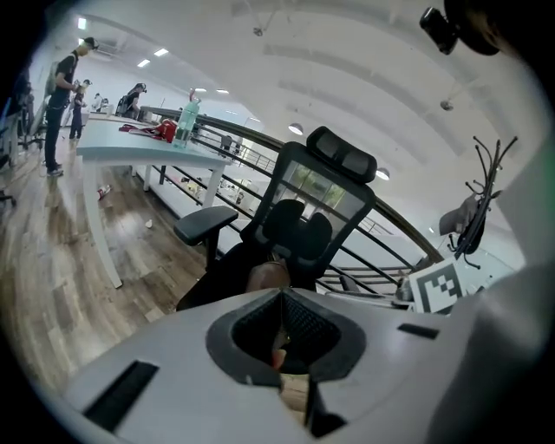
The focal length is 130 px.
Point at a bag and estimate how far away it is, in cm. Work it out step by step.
Position in the image: (267, 275)
Opposite edges: (248, 278), (288, 273)
Span in the image = sqrt((288 - 248)^2 + (278 - 273)^2) = 40 px
Actual span ≈ 14.1 cm
Depth = focal length * actual span / span in the image = 130 * 14.1 / 40 = 45.8 cm
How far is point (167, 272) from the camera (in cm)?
67.5
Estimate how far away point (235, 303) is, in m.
0.08
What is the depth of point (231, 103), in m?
3.38
